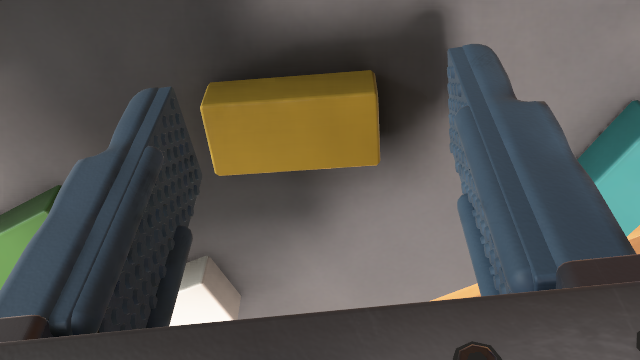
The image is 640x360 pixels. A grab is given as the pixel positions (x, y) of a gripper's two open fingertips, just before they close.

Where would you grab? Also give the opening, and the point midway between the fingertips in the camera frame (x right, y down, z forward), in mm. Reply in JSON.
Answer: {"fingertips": [[286, 42], [301, 178]], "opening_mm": 48, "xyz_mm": [-8, -20, 189]}

